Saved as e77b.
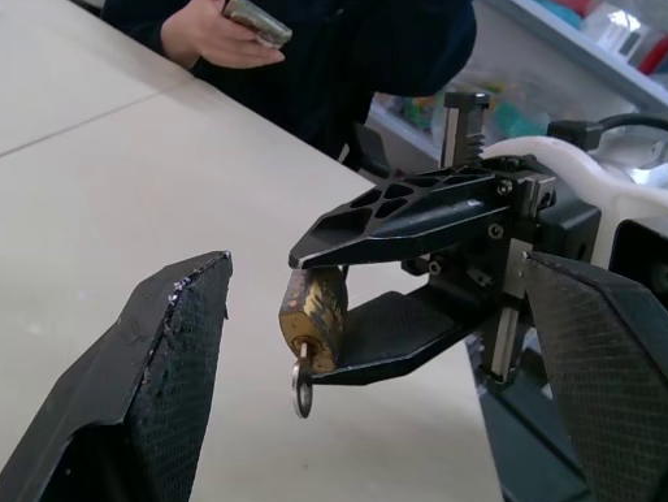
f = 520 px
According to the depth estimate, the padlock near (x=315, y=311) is 0.12 m from the camera.
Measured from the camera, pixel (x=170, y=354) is 0.07 m away.
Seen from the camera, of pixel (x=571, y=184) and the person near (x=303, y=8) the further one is the person near (x=303, y=8).
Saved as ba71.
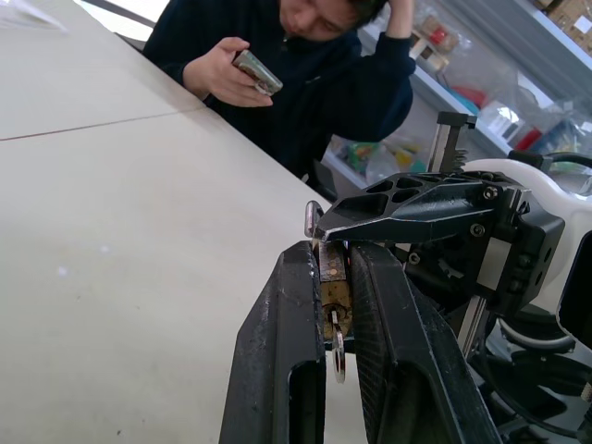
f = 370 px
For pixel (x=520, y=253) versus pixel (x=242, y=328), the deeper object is pixel (x=520, y=253).
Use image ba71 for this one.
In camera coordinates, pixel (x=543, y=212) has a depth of 0.13 m.
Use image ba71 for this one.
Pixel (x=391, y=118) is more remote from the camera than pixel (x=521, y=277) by 0.59 m.
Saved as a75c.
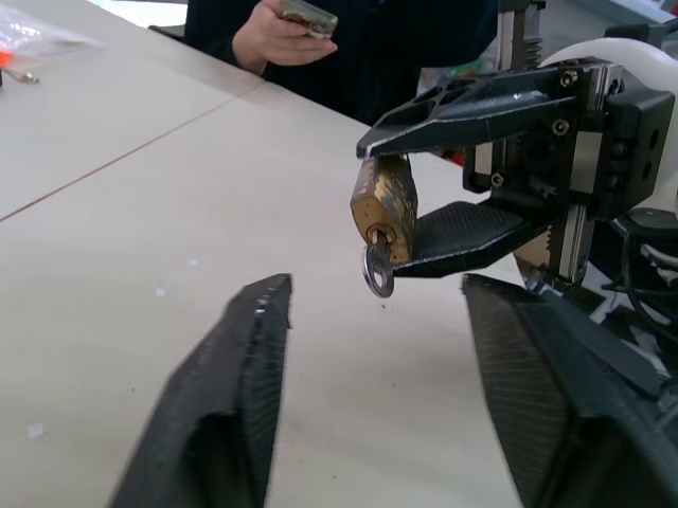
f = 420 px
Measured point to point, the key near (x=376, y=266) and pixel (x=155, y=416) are 0.06 m apart.
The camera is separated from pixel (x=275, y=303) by 0.09 m.
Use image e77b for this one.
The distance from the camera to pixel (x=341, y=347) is 0.13 m.
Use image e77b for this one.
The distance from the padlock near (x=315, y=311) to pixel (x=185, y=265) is 0.04 m.
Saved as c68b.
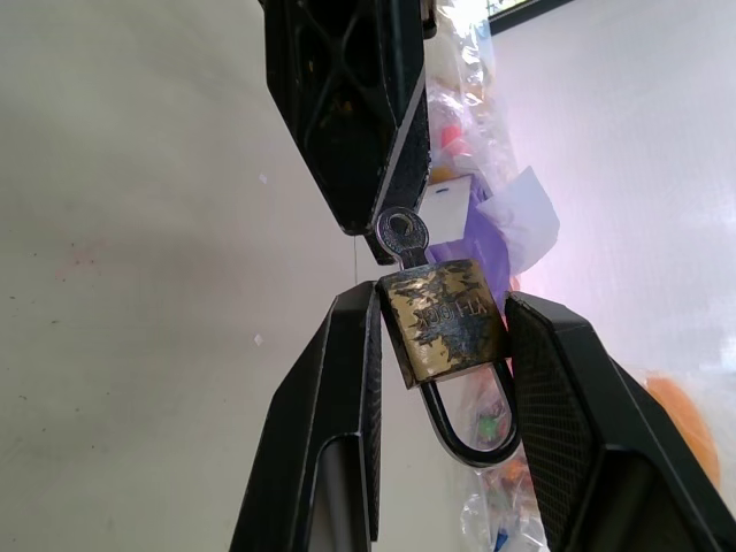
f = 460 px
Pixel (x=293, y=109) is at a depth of 0.09 m.
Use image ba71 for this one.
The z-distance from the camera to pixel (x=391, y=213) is 0.10 m.
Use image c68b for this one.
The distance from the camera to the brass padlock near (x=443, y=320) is 0.10 m.
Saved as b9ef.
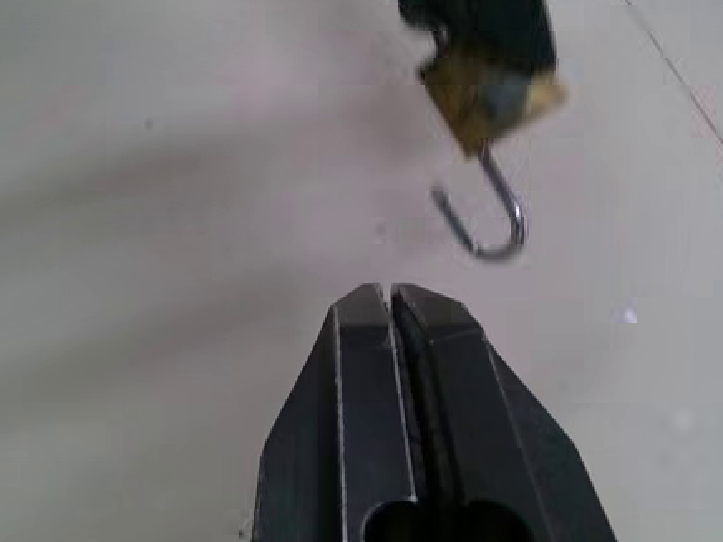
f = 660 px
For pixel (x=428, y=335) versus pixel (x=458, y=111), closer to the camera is pixel (x=428, y=335).
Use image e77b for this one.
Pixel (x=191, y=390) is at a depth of 0.08 m.
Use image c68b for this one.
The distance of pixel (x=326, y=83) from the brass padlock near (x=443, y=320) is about 0.05 m.
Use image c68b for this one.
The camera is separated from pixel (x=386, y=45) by 0.08 m.
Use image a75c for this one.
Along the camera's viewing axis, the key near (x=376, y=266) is 0.10 m out.
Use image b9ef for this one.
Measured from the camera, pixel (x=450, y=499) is 0.06 m away.
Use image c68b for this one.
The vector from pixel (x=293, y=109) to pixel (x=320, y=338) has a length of 0.05 m.
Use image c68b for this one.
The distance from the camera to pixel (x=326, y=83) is 0.09 m.
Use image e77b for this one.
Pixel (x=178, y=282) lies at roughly 0.08 m from the camera.
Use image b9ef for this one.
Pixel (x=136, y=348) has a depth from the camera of 0.15 m.
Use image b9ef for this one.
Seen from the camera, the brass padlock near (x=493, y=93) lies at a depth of 0.14 m.
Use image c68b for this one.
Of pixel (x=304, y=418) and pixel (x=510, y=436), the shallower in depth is pixel (x=304, y=418).
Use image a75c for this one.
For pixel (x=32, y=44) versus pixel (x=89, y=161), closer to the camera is pixel (x=89, y=161).
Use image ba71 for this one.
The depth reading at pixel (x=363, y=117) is 0.72 m.
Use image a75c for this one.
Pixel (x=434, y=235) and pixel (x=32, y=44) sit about 0.51 m from each other.
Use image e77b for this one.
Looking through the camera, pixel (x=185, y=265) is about 0.09 m away.
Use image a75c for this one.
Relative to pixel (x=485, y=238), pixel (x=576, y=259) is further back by 0.02 m.
